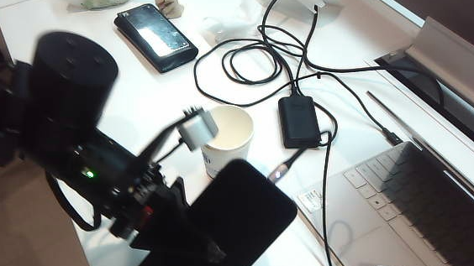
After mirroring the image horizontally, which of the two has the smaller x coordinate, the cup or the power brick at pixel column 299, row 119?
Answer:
The power brick
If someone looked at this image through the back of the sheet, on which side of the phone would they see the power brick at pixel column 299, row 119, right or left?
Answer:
Left
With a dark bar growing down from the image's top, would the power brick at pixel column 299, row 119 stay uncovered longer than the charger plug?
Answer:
No
